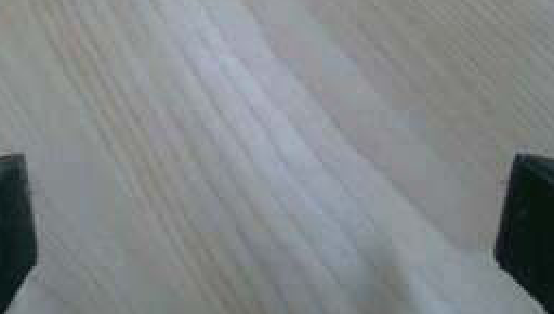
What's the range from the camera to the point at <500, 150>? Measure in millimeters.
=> 156 mm
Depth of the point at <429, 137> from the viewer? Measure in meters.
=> 0.157 m
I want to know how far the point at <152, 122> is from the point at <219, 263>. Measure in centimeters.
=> 5.2 cm
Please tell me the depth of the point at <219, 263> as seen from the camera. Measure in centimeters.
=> 14.2 cm
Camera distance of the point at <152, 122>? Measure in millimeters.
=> 156 mm
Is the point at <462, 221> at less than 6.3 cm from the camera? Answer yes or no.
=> no
